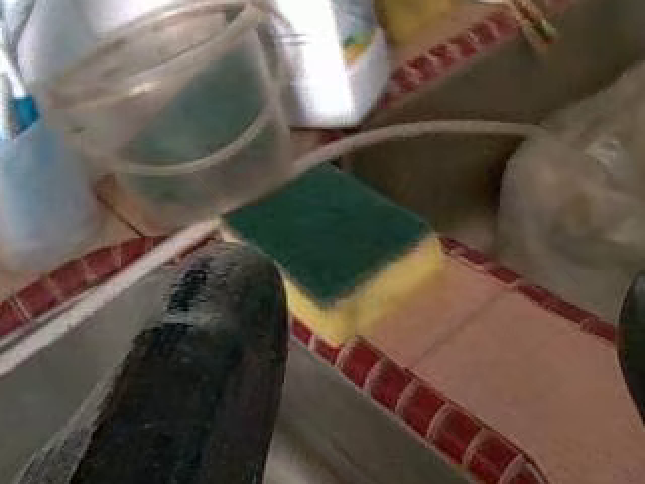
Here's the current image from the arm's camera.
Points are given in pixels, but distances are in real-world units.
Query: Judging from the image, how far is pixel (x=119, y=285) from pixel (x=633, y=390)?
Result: Approximately 36.8 cm.
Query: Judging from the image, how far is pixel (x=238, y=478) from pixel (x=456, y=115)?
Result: Approximately 51.3 cm.
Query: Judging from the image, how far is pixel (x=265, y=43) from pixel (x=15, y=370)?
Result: Approximately 22.3 cm.
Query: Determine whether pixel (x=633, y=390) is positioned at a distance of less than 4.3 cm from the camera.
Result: No.
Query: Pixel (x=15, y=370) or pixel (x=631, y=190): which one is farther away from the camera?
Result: Pixel (x=631, y=190).
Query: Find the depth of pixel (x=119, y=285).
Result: Approximately 43.5 cm.
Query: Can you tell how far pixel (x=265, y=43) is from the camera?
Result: Approximately 47.4 cm.
